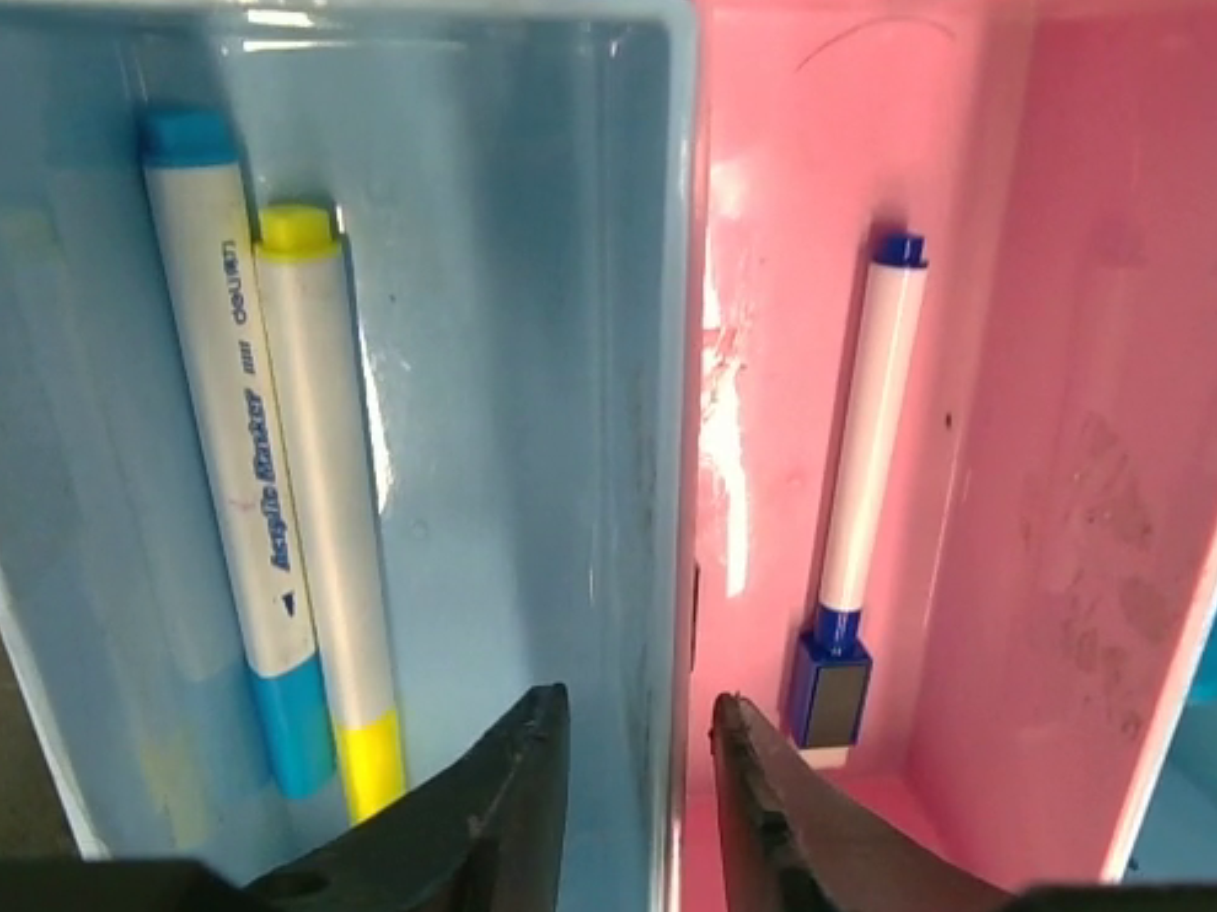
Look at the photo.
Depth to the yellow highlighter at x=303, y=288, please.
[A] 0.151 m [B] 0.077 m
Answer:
[A]
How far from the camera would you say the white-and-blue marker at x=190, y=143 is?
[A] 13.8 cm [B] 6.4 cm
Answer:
[A]
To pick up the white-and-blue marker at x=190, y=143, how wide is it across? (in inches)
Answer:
0.5 in
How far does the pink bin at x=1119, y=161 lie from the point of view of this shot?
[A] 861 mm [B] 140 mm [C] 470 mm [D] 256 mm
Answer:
[B]
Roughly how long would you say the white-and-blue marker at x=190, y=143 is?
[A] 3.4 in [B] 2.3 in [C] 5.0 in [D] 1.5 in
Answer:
[C]
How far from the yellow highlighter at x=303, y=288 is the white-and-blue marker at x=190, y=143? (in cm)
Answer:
2.5 cm
